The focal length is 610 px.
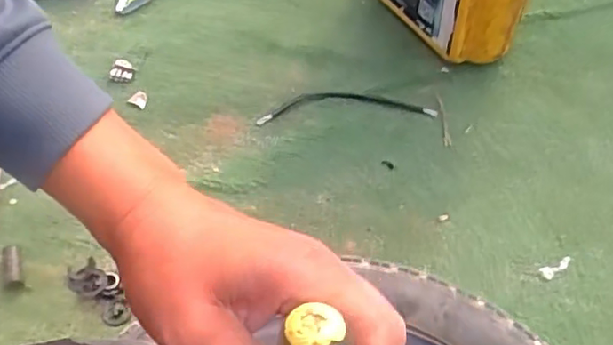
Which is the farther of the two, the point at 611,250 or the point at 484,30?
the point at 484,30

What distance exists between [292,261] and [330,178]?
0.392m

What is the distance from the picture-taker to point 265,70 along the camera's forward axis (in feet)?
2.465

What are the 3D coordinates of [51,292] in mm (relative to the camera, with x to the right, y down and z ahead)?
(-243, 115, 580)

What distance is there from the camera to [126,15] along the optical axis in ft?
2.652

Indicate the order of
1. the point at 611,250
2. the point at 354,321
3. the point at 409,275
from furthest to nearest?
the point at 611,250
the point at 409,275
the point at 354,321

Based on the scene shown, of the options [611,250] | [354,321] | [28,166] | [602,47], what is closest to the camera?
[354,321]

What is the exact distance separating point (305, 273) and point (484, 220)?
16.46 inches

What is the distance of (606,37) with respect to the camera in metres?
0.765

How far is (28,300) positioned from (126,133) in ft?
1.126

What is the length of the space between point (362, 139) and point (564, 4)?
1.176 ft

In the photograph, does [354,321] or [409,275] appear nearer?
[354,321]

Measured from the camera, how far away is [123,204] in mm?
283

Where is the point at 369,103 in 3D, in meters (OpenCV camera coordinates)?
(0.075, -0.082, 0.726)

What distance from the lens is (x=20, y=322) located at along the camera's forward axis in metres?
0.562

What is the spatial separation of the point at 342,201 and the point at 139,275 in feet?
1.261

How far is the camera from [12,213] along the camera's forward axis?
636 millimetres

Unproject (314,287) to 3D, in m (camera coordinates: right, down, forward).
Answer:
(0.004, 0.049, 0.260)

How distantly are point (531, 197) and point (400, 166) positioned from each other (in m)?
0.143

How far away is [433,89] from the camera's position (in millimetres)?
744

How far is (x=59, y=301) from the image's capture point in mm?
575

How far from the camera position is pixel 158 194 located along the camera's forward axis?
29.4 centimetres

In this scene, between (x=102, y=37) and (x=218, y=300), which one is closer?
(x=218, y=300)
